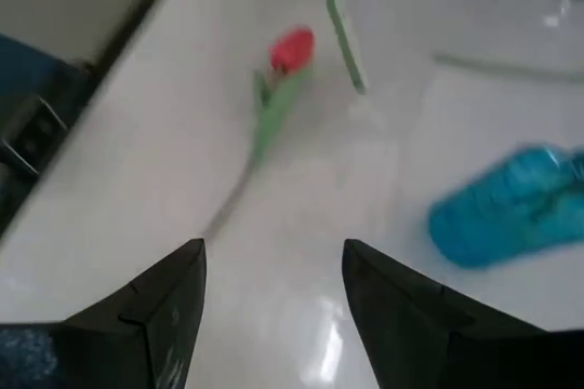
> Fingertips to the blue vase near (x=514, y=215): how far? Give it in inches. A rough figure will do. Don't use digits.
Seven inches.
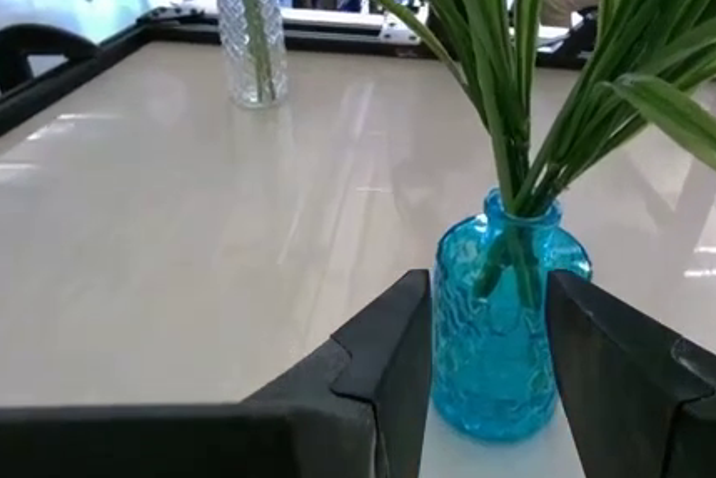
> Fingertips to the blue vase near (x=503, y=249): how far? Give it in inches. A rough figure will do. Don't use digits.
Four inches.
